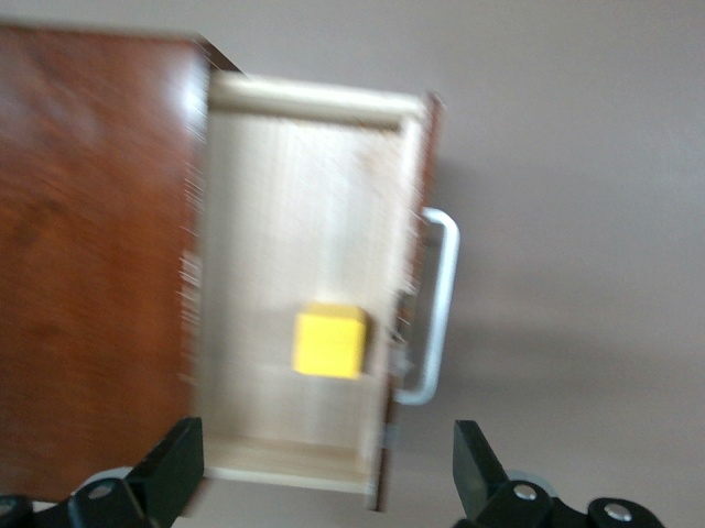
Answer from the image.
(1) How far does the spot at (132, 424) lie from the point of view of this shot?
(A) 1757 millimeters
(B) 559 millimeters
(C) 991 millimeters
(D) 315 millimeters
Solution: (D)
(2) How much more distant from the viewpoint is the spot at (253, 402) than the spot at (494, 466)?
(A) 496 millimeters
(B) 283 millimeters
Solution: (B)
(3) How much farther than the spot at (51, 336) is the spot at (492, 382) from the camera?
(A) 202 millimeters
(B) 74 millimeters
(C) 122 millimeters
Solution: (A)
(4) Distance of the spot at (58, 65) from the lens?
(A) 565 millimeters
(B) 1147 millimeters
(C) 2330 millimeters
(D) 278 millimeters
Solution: (D)
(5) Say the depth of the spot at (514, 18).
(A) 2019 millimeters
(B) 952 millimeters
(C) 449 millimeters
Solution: (C)
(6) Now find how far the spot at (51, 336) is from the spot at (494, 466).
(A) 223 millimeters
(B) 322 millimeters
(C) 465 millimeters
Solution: (B)
